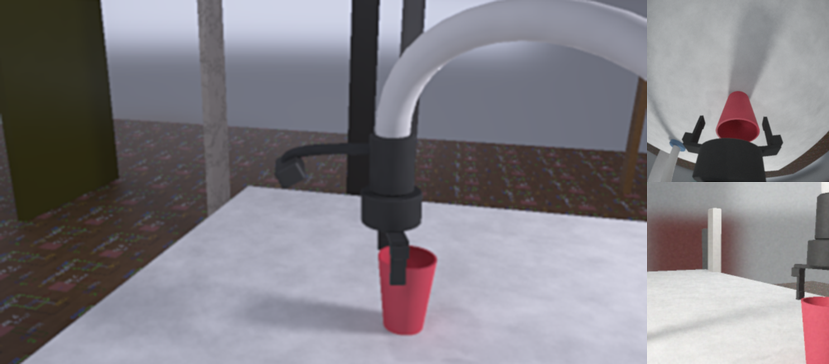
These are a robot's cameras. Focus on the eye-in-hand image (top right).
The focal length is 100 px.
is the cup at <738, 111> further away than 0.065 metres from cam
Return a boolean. True
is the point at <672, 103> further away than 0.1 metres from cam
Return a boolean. True
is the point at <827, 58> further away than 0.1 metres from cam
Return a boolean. True
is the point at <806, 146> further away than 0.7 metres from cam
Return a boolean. False
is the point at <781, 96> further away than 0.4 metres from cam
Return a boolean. False
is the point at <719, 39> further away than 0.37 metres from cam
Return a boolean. False
